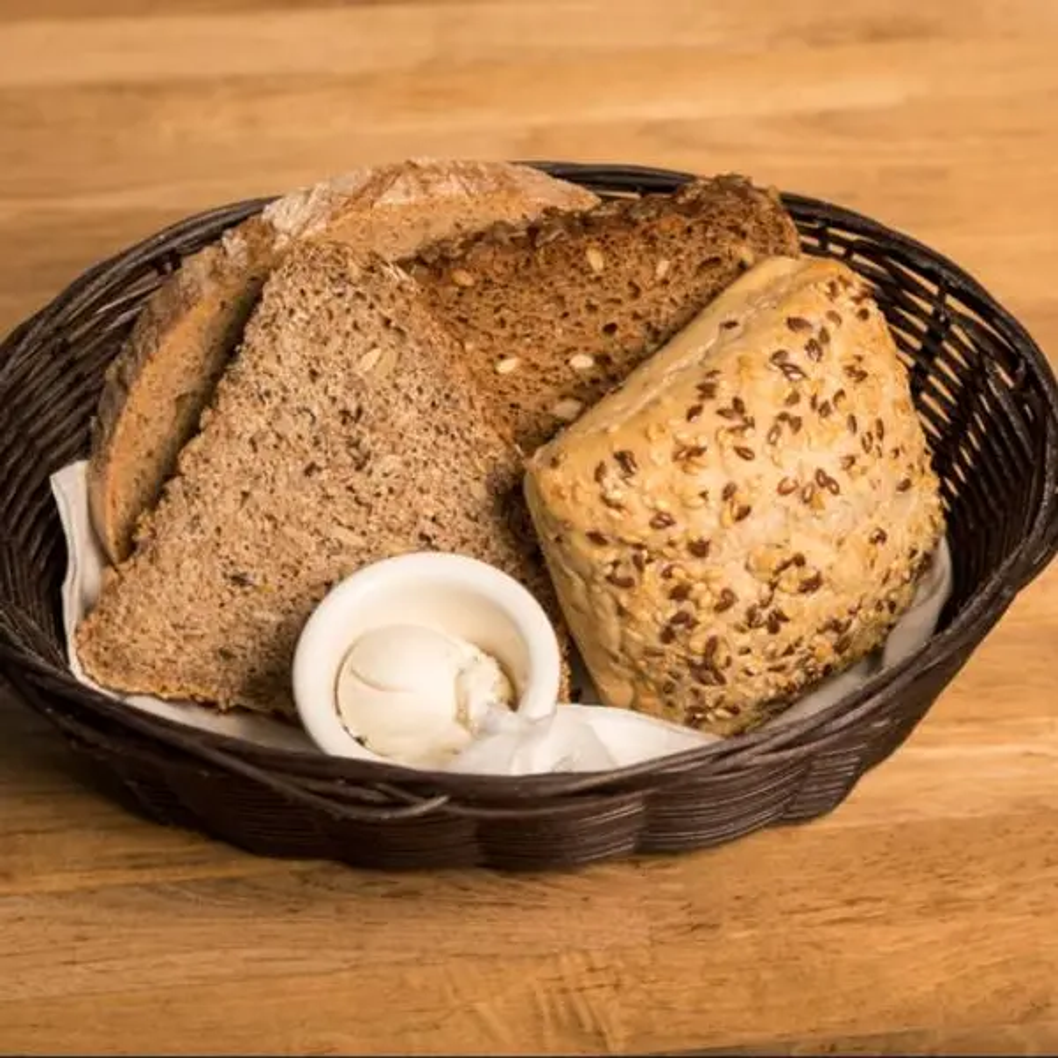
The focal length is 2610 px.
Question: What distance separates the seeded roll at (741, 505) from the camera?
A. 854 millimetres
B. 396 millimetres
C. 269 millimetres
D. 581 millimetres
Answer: D

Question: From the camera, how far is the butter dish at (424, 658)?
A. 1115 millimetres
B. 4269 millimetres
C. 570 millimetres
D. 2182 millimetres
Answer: C

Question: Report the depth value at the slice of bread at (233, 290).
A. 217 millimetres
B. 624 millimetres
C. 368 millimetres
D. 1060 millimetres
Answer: B

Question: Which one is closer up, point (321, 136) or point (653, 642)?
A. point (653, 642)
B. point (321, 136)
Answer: A

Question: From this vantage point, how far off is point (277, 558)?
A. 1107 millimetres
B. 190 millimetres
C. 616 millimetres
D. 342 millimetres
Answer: C

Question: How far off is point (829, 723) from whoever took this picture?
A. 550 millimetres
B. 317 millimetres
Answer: A

